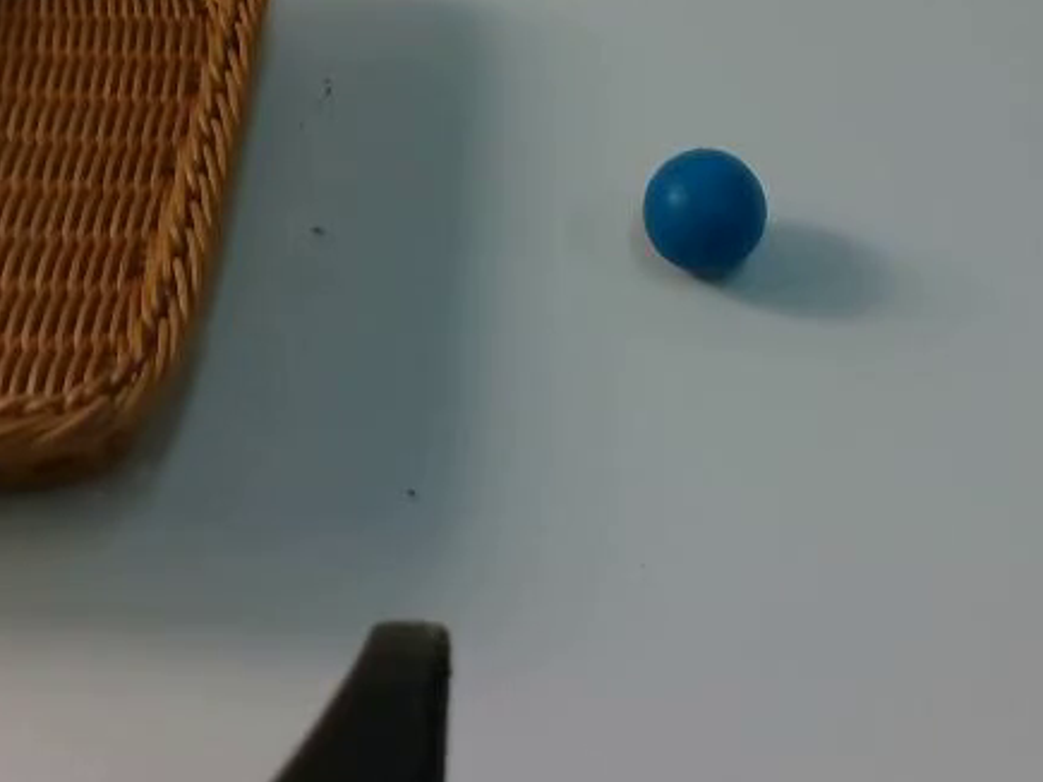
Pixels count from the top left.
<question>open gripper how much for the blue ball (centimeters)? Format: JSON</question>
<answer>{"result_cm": 4.3}</answer>
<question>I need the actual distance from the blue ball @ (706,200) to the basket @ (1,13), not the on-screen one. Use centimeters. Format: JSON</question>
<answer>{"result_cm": 28.3}</answer>
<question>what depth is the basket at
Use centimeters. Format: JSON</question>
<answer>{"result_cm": 56.6}</answer>
